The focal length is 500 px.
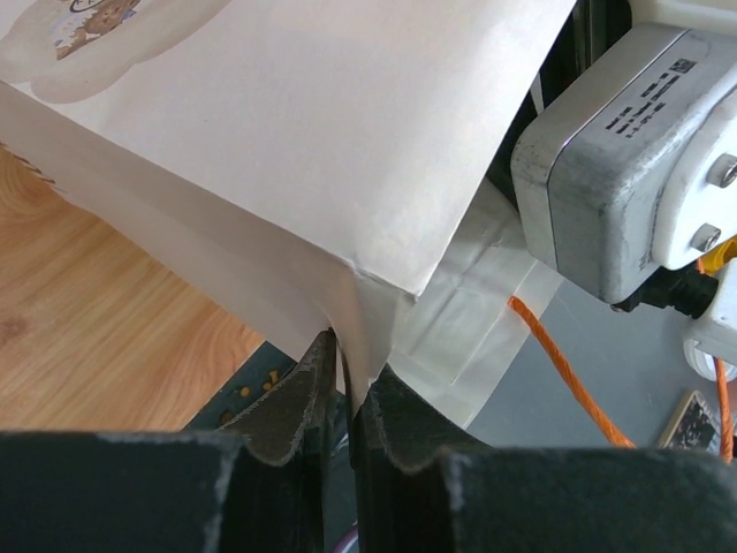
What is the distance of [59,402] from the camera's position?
0.283 m

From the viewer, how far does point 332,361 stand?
0.120 metres

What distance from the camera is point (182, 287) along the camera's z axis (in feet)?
1.036

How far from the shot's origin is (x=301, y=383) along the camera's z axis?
9.9cm

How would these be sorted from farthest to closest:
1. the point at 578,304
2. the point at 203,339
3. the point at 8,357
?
the point at 578,304, the point at 203,339, the point at 8,357

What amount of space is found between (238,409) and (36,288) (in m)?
0.153

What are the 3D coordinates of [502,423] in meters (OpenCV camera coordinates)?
(0.122, 0.134, 0.456)

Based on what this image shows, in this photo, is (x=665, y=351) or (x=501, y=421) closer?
(x=501, y=421)

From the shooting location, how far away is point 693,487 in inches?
1.30

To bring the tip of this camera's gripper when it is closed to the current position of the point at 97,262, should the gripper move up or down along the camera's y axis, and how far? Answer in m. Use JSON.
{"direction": "up", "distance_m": 0.028}

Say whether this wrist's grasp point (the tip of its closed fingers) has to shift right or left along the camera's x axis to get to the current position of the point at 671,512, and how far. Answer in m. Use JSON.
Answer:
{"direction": "right", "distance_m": 0.027}

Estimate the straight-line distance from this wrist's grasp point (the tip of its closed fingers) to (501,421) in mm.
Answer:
351

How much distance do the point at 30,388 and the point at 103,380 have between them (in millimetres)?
38

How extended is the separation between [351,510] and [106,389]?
0.200 m

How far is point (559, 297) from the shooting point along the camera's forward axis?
48.8 centimetres

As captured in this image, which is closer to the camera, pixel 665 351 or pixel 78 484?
pixel 78 484

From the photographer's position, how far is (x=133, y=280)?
301mm

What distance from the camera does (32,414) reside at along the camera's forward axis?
27.6 cm

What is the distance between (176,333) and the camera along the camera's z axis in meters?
0.315

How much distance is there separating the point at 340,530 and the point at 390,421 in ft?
1.100

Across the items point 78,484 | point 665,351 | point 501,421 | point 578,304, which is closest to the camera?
point 78,484

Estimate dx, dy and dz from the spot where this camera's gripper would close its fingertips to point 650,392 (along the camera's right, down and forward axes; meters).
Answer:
(0.324, 0.111, 0.418)

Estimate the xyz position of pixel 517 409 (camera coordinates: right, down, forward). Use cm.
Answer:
(13.8, 12.4, 46.7)

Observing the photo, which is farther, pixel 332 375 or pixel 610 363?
pixel 610 363

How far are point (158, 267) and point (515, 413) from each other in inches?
13.27

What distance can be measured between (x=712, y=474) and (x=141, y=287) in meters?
0.316

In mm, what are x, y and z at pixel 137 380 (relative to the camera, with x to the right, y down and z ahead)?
(-144, 65, 303)
